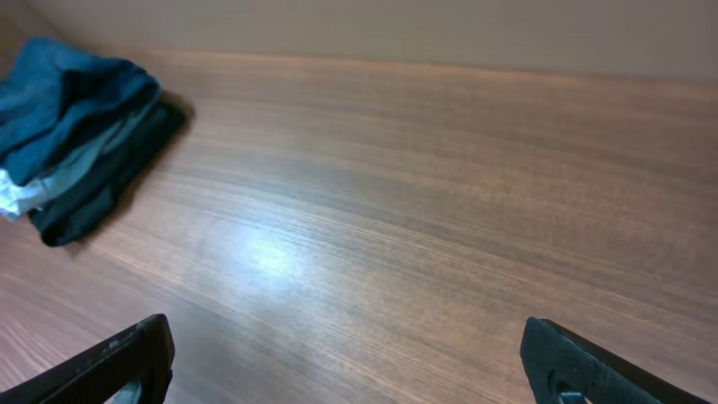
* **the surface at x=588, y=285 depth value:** 0.31 meters
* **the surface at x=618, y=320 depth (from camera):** 0.29 meters
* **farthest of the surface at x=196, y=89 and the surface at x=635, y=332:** The surface at x=196, y=89
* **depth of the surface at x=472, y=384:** 0.30 meters
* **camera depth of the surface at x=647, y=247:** 0.31 meters
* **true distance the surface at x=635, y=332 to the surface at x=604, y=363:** 0.28 meters
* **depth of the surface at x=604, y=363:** 0.07 meters
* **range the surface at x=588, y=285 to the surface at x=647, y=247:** 0.06 meters
